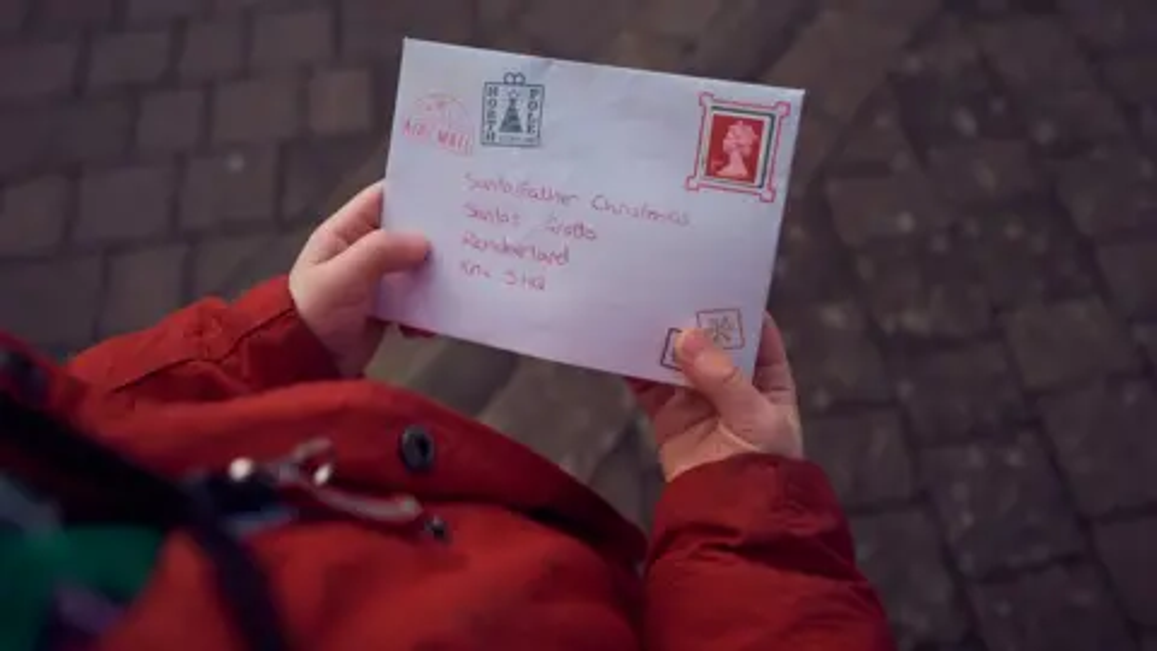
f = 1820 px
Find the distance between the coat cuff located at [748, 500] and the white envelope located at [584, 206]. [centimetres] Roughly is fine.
14 centimetres
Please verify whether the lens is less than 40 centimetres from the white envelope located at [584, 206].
No
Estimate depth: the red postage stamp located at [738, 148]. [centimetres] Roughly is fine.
73 centimetres
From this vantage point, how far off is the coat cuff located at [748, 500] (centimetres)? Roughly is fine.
73 centimetres
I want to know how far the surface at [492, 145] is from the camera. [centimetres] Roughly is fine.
75 centimetres
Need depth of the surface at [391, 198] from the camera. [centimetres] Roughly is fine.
77 centimetres
